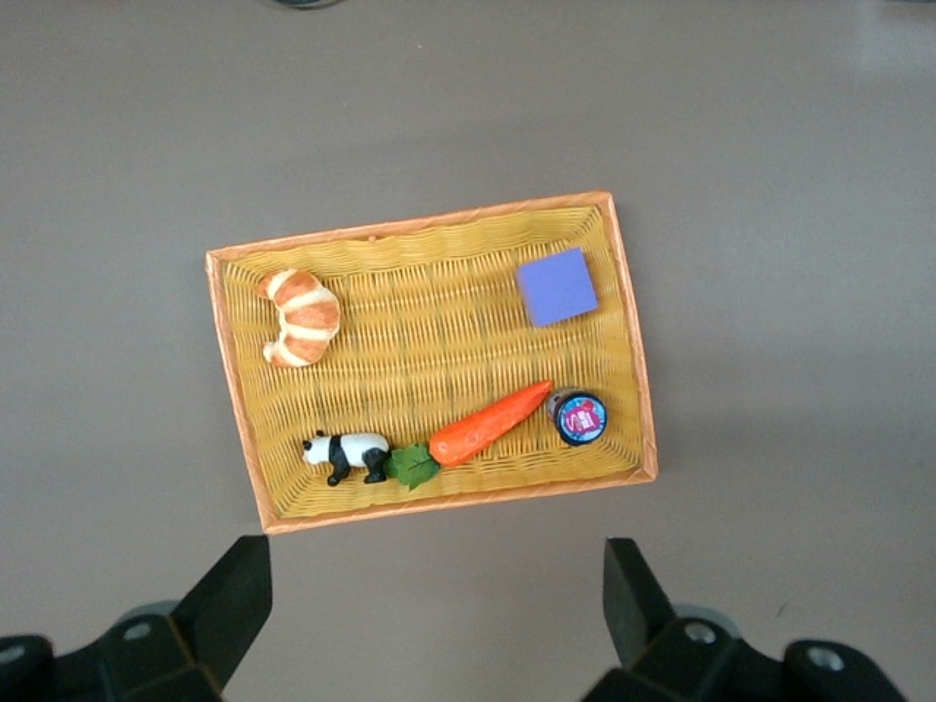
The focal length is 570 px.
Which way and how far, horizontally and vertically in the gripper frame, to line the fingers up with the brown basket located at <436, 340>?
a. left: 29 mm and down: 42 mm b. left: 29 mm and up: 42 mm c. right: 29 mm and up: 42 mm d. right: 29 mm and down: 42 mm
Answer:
b
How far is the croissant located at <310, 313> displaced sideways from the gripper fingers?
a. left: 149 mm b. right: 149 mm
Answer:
a
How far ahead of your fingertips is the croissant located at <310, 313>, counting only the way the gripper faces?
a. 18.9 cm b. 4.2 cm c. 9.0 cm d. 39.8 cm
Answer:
d
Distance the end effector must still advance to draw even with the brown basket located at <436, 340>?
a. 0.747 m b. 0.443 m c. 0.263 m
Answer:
b
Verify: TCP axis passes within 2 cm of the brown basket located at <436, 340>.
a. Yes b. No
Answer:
b
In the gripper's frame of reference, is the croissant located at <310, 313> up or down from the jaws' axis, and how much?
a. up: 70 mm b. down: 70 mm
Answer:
a
